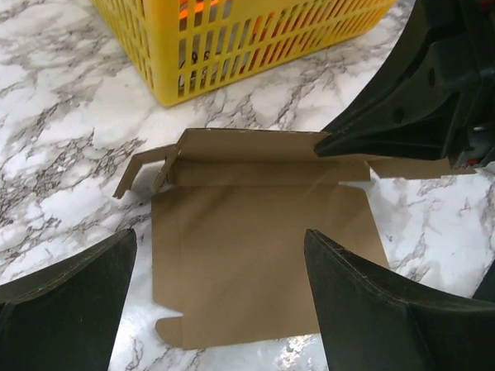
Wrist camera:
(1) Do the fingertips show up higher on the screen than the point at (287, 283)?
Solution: yes
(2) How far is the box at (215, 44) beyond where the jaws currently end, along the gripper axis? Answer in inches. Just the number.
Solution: 9.4
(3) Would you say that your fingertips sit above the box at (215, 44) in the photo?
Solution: no
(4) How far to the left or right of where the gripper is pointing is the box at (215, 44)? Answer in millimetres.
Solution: left: 11
